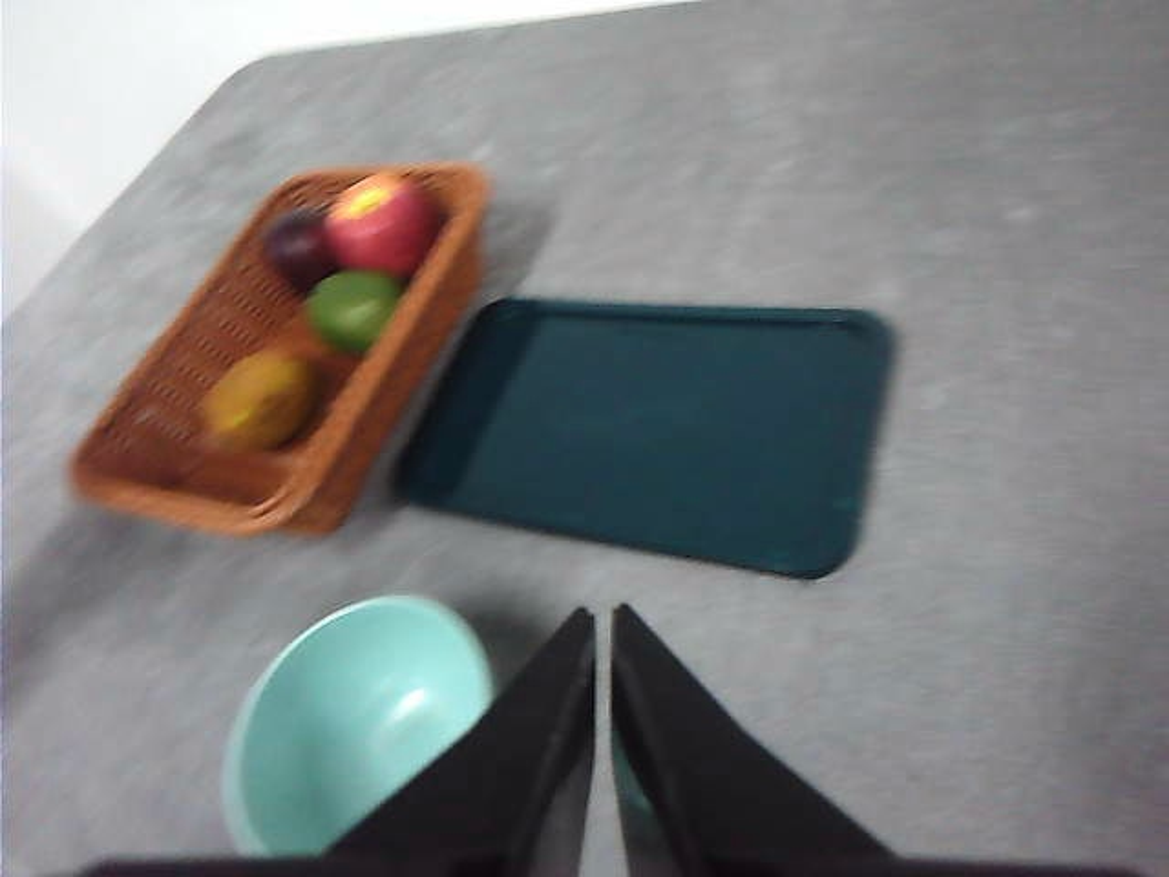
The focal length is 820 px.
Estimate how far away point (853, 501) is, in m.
0.386
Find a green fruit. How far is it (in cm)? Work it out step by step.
Position in the image: (351, 306)
Endpoints: (328, 344), (369, 272)
Size in the image = √((369 − 328)² + (344 − 272)²) = 83 px
Actual size ≈ 5.3 cm
Distance = focal length × actual size ÷ size in the image = 820 × 5.3 ÷ 83 = 52.4 cm
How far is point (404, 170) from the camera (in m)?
0.557
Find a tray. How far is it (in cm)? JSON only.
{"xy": [148, 461], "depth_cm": 53.8}
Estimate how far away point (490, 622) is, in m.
0.418
